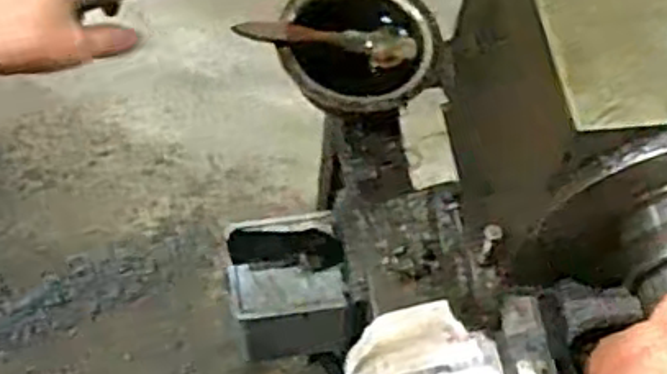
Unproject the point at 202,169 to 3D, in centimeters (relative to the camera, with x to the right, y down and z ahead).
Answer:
(-22.8, -3.0, 160.2)

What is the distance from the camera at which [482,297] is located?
57.5 cm

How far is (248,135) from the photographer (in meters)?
1.640

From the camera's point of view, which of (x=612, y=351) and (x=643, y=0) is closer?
(x=612, y=351)

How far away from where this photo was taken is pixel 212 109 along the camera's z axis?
1.676 meters

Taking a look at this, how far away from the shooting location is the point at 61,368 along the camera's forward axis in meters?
1.419

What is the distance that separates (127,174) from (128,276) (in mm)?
200

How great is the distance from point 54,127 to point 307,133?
0.442 m

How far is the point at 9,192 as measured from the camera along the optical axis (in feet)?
5.063

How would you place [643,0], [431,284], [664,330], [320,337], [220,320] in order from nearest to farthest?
[664,330] → [643,0] → [431,284] → [320,337] → [220,320]

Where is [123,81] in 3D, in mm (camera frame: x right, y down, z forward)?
(-387, -195, 1695)

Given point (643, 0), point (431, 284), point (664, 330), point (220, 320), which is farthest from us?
point (220, 320)

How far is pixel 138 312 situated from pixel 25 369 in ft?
0.620

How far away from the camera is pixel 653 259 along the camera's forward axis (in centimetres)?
45.7

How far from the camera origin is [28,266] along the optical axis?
1478 millimetres

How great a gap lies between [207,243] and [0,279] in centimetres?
33.2

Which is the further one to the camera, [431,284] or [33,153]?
[33,153]

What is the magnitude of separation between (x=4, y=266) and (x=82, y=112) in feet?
1.028

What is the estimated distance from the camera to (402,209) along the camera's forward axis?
0.749 m

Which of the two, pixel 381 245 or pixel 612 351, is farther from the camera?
pixel 381 245

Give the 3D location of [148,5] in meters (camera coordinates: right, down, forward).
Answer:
(-0.348, -0.340, 1.729)

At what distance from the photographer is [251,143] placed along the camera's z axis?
162.7 centimetres

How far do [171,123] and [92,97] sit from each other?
147 mm
